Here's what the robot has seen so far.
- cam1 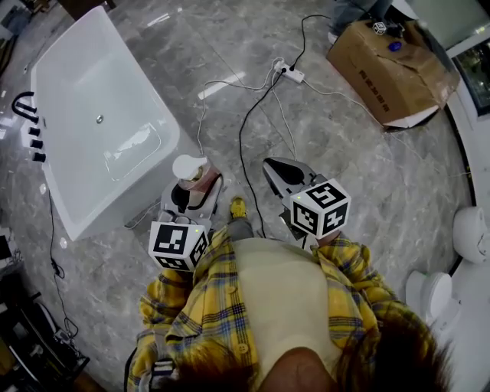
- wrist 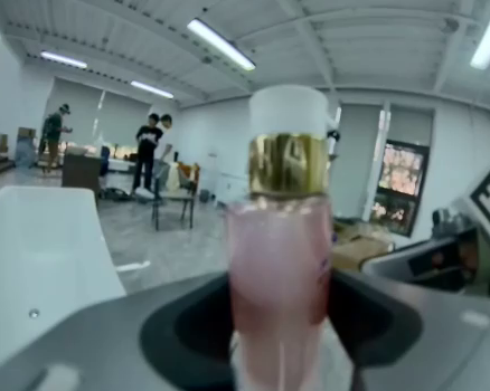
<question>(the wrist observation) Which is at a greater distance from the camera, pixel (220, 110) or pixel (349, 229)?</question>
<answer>pixel (220, 110)</answer>
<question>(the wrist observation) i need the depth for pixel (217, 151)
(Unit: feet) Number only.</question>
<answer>14.4</answer>
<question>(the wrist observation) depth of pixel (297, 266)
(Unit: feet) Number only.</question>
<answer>0.2</answer>
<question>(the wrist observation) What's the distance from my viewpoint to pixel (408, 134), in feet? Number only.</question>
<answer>5.9</answer>
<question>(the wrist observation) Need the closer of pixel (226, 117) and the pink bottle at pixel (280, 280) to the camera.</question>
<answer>pink bottle at pixel (280, 280)</answer>
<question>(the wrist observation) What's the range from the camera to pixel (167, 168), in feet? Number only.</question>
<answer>7.5</answer>
